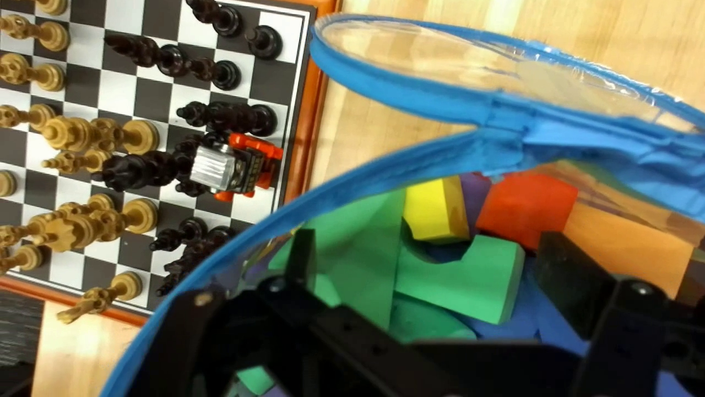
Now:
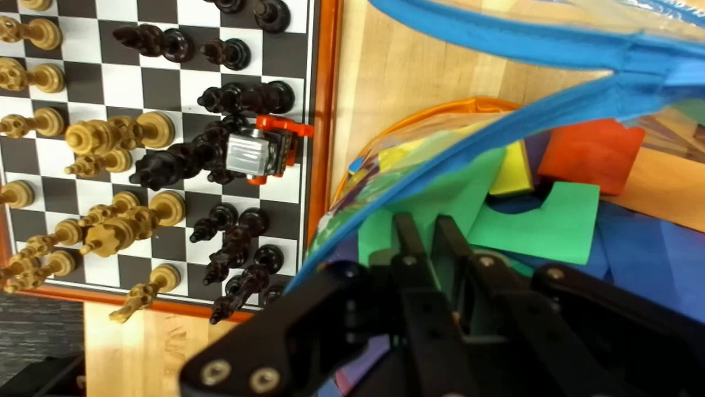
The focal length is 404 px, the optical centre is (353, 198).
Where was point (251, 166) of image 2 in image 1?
[215, 180]
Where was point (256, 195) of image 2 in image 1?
[228, 213]
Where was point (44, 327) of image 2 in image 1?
[24, 329]
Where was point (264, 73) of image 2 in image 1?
[251, 96]
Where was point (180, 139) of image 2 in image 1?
[163, 149]
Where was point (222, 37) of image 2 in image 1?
[216, 58]
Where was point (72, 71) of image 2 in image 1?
[72, 74]
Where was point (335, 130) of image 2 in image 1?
[314, 159]
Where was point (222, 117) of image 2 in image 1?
[205, 132]
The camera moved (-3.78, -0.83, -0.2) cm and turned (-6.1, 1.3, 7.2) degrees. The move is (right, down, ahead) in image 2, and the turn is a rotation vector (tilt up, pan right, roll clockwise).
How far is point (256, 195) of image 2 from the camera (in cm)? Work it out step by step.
Same point in image 1: (228, 213)
Lens distortion: small
Without the rotation = (228, 213) rotated by (6.1, -1.3, -7.2) degrees = (218, 186)
Parallax in x = 218 - 256 = -38 px
Pixels from centre = 218 - 353 = -135 px
Depth = (focal length * move right - pixels from centre * move ahead) / parallax = (404 * (-3.78) - (-135) * (-0.2)) / (-38) = (-1527.12 - 27) / (-38) = -1554.12 / (-38) = 40.9 cm
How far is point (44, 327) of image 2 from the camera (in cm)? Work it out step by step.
Same point in image 1: (24, 329)
Lens distortion: small
Without the rotation = (24, 329) rotated by (6.1, -1.3, -7.2) degrees = (36, 325)
Parallax in x = 36 - 44 = -8 px, too small to triangulate
Depth ≈ 173.4 cm
